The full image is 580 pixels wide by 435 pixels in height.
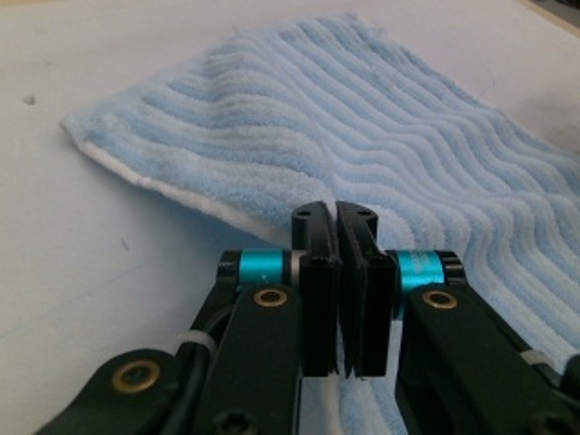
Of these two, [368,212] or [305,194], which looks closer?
[368,212]

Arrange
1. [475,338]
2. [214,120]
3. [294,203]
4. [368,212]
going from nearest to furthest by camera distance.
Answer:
1. [475,338]
2. [368,212]
3. [294,203]
4. [214,120]

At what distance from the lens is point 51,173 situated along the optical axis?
17.4 centimetres

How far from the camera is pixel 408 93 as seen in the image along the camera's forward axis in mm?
258

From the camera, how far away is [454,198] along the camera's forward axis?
0.21 m

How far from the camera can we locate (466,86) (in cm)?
30.6

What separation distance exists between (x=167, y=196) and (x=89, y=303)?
0.05 m

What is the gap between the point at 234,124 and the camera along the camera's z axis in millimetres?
187

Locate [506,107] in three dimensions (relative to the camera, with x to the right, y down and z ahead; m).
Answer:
(0.166, -0.084, 0.299)

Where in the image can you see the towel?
(452,154)

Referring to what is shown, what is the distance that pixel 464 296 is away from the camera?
0.237 feet

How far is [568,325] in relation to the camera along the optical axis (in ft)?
0.59

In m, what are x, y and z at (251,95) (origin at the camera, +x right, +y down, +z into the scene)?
(-0.020, -0.061, 0.196)

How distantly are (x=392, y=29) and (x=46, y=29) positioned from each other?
26.1 centimetres

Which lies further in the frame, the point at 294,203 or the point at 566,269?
the point at 566,269

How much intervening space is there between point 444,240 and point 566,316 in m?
0.07

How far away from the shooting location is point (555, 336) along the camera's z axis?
17.5 cm
